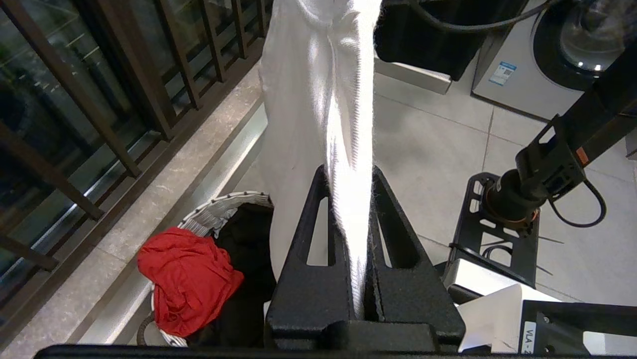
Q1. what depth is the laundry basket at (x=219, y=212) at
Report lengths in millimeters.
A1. 814

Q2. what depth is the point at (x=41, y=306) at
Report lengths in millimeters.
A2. 710

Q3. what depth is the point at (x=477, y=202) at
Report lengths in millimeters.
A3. 706

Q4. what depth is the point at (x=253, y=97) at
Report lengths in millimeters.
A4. 1084

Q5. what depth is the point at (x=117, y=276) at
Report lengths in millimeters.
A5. 759

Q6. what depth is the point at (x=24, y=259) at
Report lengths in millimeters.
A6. 669

